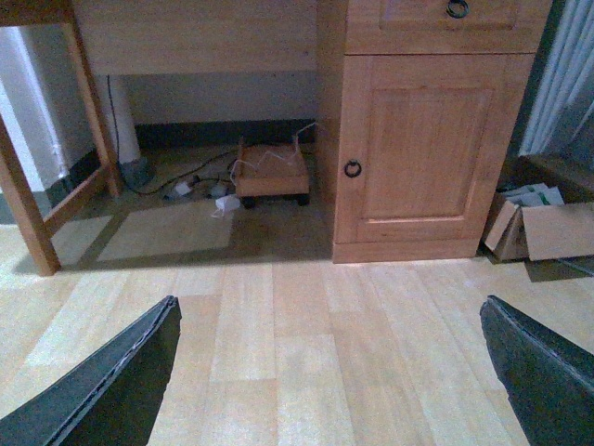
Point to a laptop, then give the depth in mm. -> Not in the image
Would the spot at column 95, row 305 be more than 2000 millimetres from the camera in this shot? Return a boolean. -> False
